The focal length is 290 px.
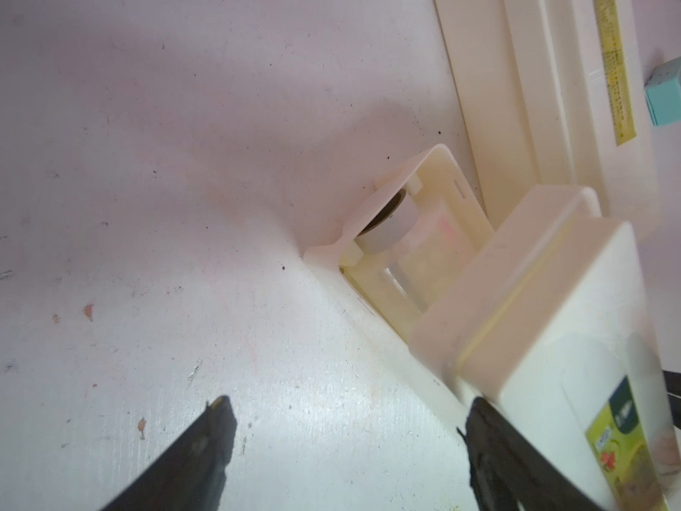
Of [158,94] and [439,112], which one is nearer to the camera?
[158,94]

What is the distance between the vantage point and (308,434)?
0.191 m

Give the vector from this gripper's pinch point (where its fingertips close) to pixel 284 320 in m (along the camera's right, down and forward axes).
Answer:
(-0.037, -0.011, 0.086)

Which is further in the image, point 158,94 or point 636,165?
point 636,165

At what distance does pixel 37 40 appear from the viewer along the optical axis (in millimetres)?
132

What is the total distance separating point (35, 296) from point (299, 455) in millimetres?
164

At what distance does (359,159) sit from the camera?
20.0 cm

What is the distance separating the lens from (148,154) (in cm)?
15.1

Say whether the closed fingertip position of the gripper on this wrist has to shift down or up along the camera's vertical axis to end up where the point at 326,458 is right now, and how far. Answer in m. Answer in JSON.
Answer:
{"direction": "down", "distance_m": 0.080}

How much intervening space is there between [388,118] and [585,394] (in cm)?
18.6

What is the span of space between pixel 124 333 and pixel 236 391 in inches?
2.59

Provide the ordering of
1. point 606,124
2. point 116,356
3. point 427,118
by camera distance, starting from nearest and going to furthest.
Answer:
point 116,356 < point 606,124 < point 427,118

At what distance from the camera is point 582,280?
93 mm

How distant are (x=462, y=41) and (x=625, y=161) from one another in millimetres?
137

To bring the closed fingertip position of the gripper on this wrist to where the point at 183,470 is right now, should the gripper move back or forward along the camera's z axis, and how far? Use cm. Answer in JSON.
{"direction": "back", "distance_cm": 2.7}

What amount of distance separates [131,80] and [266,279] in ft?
0.392

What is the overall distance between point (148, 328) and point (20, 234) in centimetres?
6.6

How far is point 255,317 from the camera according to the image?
0.175m

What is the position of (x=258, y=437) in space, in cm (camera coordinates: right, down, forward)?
(-5.0, 10.5, 17.8)

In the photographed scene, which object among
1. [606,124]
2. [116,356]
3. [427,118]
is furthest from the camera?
[427,118]

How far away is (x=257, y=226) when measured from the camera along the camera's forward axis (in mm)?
174

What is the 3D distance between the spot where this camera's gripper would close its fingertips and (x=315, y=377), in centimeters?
10.1

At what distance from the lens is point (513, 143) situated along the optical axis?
0.681 ft

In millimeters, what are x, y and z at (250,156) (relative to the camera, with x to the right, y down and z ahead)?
(-54, -56, 171)

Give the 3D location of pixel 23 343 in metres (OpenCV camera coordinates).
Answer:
(-0.145, 0.038, 0.134)

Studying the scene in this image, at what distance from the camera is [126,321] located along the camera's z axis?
149 mm

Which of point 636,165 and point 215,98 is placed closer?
point 215,98
